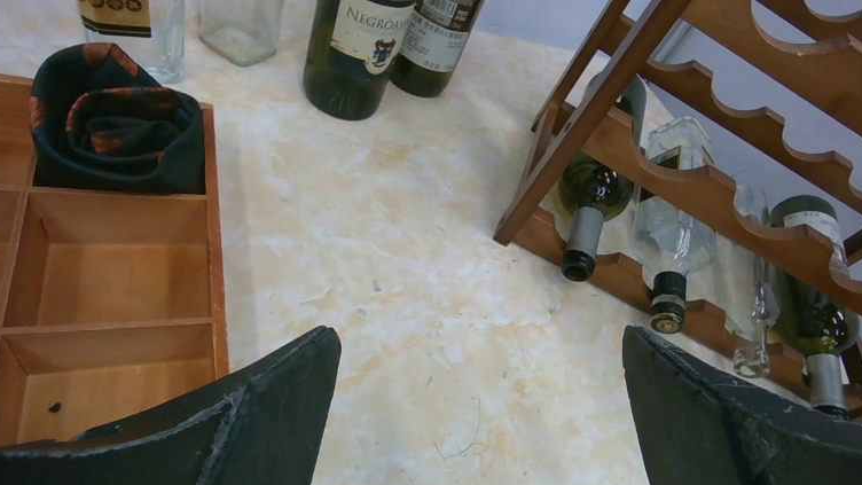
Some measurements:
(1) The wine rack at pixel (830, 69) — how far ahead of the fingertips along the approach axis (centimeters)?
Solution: About 20.6cm, forward only.
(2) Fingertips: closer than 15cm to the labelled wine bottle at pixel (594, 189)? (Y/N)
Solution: N
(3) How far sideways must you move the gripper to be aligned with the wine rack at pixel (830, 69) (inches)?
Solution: 8.4in right, roughly.
